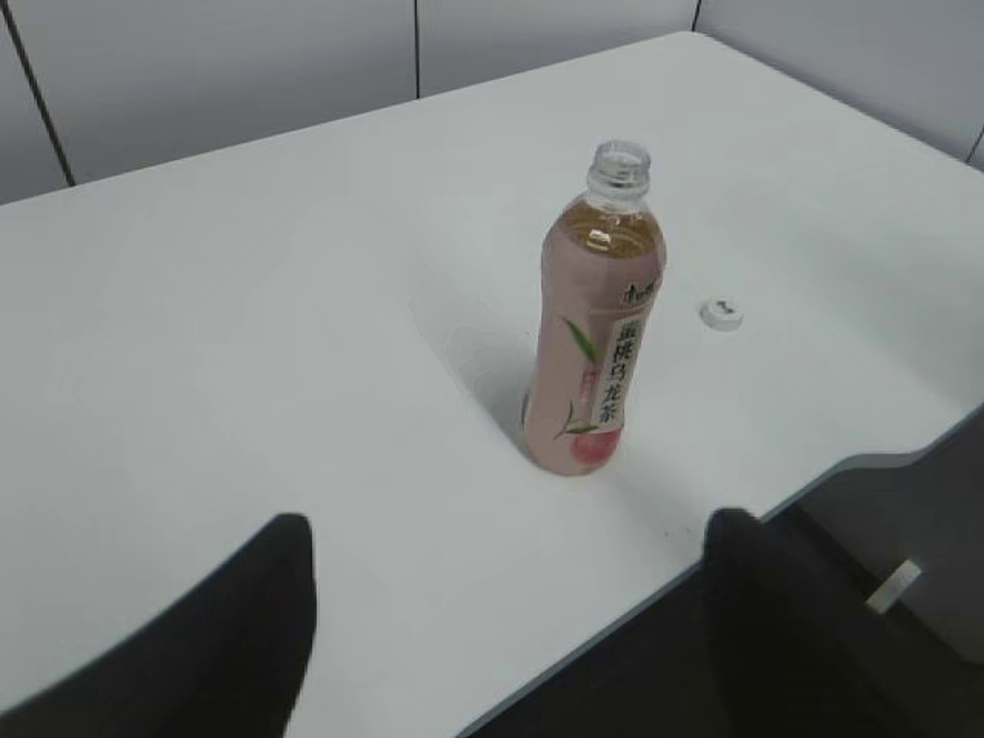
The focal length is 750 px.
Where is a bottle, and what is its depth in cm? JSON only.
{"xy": [603, 262], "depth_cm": 35.4}
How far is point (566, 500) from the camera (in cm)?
44.7
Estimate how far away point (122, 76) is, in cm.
68.0
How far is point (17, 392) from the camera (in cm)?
48.8
